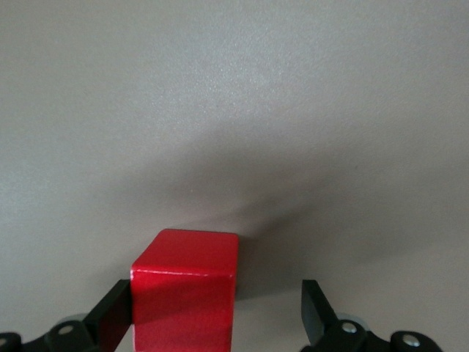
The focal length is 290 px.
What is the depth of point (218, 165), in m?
0.170
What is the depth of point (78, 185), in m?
0.174
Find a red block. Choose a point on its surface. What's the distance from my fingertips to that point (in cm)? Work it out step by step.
Where the fingertips would meet: at (219, 286), depth ≈ 16.4 cm
Red block: at (183, 278), depth ≈ 12.9 cm
Ahead = object depth - fingertip depth = 12.9 - 16.4 = -3.5 cm
Right of the fingertips ≈ -1.4 cm
Down from the fingertips ≈ -1.7 cm
Straight-line distance = √(ahead² + right² + down²) = √((-3.5)² + (-1.4)² + (-1.7)²) = 4.1 cm
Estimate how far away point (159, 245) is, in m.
0.152
